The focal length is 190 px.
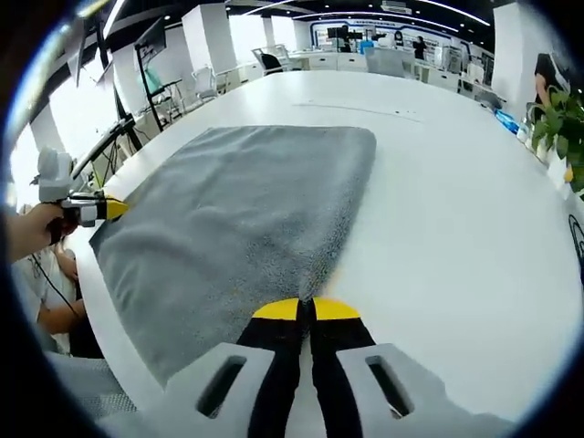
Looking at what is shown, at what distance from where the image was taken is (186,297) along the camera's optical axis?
122 mm

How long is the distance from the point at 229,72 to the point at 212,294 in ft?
13.938

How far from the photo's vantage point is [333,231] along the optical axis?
5.88 inches

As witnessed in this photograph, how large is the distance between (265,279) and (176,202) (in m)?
0.162

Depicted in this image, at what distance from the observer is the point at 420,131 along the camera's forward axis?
0.899 ft

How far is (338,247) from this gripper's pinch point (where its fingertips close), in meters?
0.039

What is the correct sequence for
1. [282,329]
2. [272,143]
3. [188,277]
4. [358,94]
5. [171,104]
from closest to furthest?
[282,329]
[188,277]
[272,143]
[358,94]
[171,104]

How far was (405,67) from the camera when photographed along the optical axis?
1597 millimetres

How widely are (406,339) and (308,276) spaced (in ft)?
0.278

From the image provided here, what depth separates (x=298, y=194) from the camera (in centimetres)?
17.9

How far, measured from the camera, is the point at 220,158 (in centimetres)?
24.8

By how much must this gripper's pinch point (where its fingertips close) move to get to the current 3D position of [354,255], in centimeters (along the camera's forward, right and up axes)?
(1.6, 3.1, 2.3)

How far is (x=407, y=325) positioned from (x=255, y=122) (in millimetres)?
400

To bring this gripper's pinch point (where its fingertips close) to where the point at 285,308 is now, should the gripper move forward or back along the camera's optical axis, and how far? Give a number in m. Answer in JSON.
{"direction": "back", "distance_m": 0.033}

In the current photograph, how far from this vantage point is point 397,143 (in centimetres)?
24.9

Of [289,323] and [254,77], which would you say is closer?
[289,323]

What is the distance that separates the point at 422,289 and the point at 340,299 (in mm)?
65

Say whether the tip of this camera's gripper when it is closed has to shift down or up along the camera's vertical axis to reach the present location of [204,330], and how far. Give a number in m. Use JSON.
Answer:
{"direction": "down", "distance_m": 0.027}

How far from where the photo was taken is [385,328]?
103 mm

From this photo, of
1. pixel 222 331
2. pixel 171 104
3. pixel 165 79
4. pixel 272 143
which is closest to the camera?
pixel 222 331

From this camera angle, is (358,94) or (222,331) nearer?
(222,331)

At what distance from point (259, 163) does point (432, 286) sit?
0.725 ft

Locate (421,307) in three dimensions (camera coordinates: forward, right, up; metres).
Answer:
(0.107, 0.087, -0.069)

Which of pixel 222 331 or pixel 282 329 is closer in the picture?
pixel 282 329

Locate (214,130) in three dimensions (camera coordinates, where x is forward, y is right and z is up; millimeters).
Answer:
(355, -183, 178)

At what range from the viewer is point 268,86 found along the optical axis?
61.7 centimetres

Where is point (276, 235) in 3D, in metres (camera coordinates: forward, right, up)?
(0.149, -0.019, -0.018)
